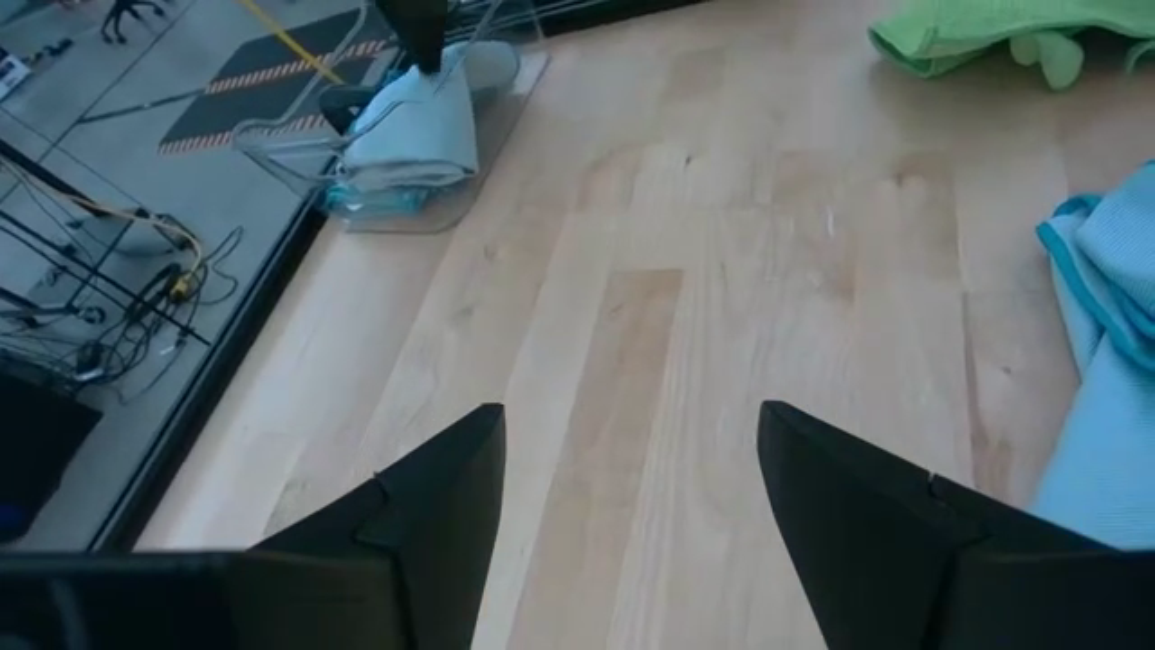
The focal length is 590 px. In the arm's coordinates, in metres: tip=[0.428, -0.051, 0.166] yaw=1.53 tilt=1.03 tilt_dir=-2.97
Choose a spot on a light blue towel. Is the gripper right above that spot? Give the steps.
Light blue towel: at (1096, 486)
Spot straight below the gripper: (746, 616)
Gap right in the picture: about 0.131 m
Gap up in the picture: about 0.030 m
Picture right, in the arm's axes = (cos(yaw), sin(yaw)) = (cos(1.53), sin(1.53)) = (0.041, 0.999)
Picture up, in the arm's axes = (-sin(yaw), cos(yaw)) = (-0.999, 0.041)
Move = gap right * picture right + gap up * picture up = 0.131 * (0.041, 0.999) + 0.030 * (-0.999, 0.041) = (-0.025, 0.132) m
New position = tip + move = (0.428, -0.051) + (-0.025, 0.132) = (0.403, 0.081) m
Distance to move = sqrt((-0.025)^2 + 0.132^2) = 0.134 m
Lined up (within 0.02 m)? 0.134 >= 0.02, so no
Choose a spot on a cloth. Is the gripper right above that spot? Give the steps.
Cloth: at (941, 33)
Spot straight below the gripper: (746, 616)
Gap right in the picture: about 0.159 m
Gap up in the picture: about 0.275 m
Picture right, in the arm's axes = (cos(yaw), sin(yaw)) = (cos(1.53), sin(1.53)) = (0.041, 0.999)
Picture up, in the arm's axes = (-sin(yaw), cos(yaw)) = (-0.999, 0.041)
Move = gap right * picture right + gap up * picture up = 0.159 * (0.041, 0.999) + 0.275 * (-0.999, 0.041) = (-0.268, 0.170) m
New position = tip + move = (0.428, -0.051) + (-0.268, 0.170) = (0.160, 0.119) m
Distance to move = sqrt((-0.268)^2 + 0.170^2) = 0.317 m
Lined up (within 0.02 m)? 0.317 >= 0.02, so no
